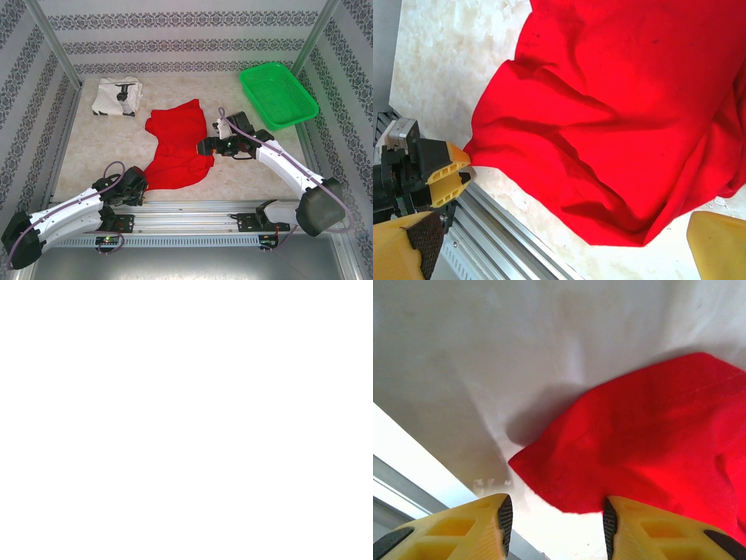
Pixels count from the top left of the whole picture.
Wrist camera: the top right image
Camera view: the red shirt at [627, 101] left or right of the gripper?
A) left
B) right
B
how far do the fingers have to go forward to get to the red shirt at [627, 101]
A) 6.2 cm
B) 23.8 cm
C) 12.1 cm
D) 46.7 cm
C
